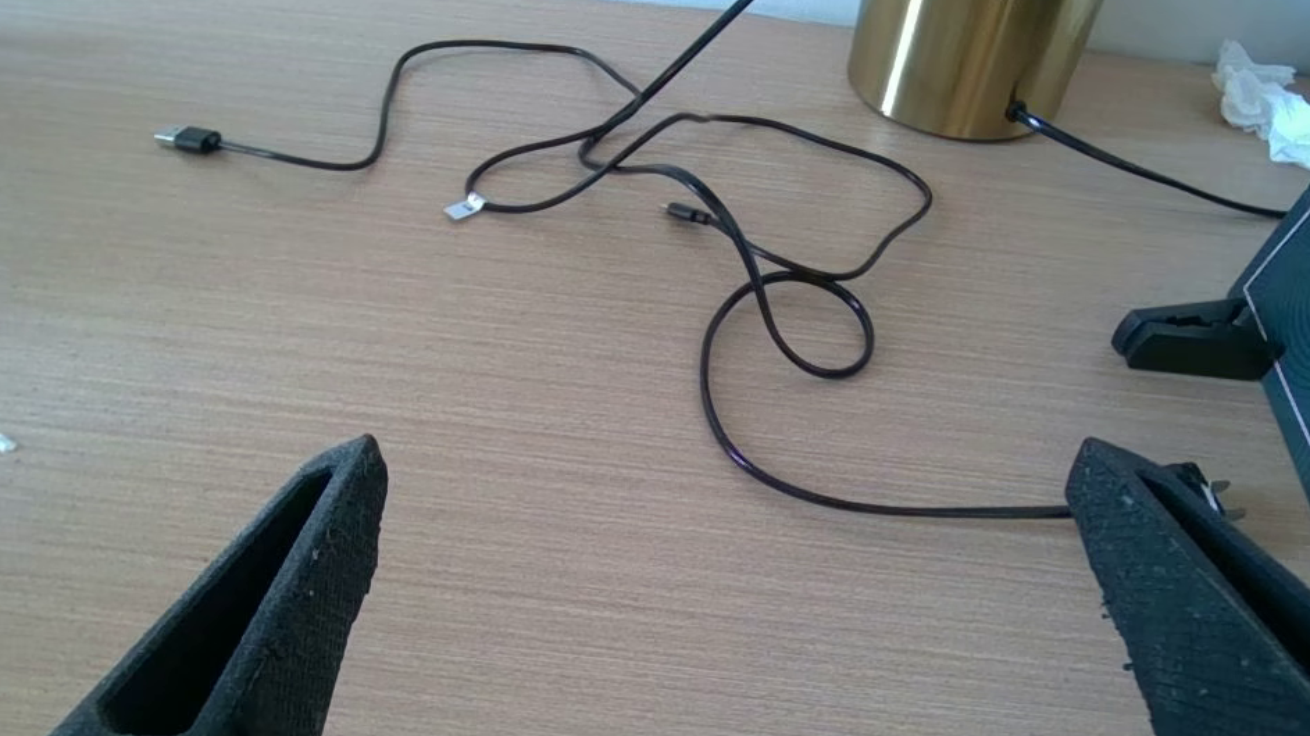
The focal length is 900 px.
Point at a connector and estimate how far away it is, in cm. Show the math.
Pixel: (188, 138)
Opposite edges: (156, 133), (222, 144)
Apparent size = sqrt((222 - 156)^2 + (144 - 133)^2) = 67 px
Actual size ≈ 3.3 cm
Distance from the camera = focal length * actual size / apparent size = 900 * 3.3 / 67 = 44.3 cm
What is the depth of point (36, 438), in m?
0.325
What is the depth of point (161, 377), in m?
0.345
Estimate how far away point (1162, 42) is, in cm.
52.2
